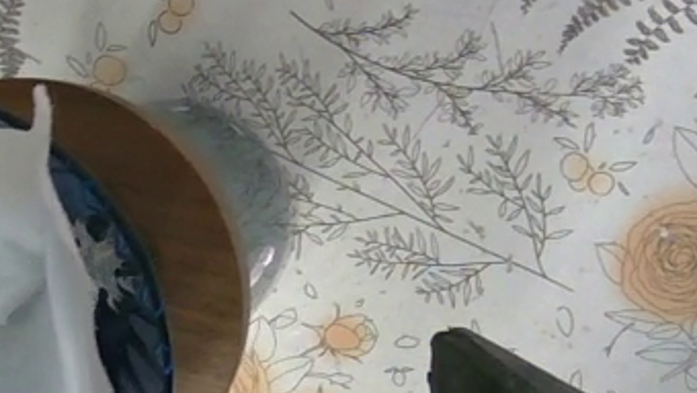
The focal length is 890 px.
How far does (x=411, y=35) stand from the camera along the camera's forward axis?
32.1 centimetres

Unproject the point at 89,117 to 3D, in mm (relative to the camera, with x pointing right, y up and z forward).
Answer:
(-56, 17, 185)

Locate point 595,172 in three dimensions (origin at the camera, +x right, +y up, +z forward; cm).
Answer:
(8.2, 0.8, 32.3)

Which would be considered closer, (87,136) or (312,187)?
(87,136)

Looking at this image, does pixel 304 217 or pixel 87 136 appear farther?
pixel 304 217

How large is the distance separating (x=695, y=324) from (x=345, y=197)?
0.415 feet

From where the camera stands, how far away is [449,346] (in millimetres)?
142

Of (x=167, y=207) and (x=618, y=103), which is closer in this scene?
(x=167, y=207)

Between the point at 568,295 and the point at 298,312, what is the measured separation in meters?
0.095

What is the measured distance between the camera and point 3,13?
1.071 ft

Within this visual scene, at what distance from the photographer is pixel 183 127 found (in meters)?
0.324

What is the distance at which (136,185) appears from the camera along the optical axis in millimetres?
186

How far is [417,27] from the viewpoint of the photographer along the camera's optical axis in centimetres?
32.1

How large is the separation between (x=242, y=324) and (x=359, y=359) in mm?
150

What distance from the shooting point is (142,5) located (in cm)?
32.4

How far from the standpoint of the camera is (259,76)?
0.325m

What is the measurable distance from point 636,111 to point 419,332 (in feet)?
0.345
